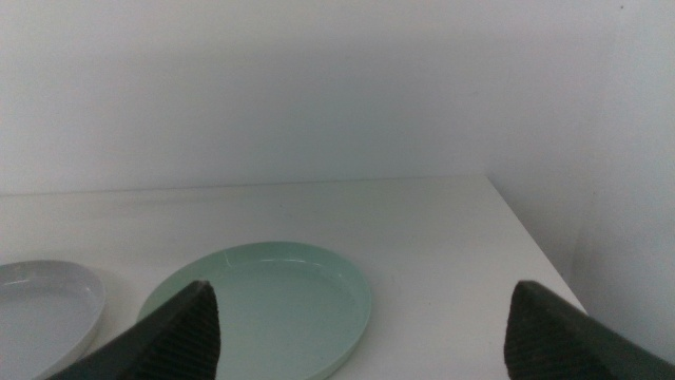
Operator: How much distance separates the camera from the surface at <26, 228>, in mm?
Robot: I'd say 558 mm.
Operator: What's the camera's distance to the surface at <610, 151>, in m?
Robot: Estimated at 0.607 m.
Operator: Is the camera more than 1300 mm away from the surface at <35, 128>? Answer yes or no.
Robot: No
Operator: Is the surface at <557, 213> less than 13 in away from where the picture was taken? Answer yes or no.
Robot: No
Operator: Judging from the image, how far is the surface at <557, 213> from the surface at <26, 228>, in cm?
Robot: Roughly 69.4 cm.
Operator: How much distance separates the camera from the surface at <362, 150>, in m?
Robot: Estimated at 0.645 m.
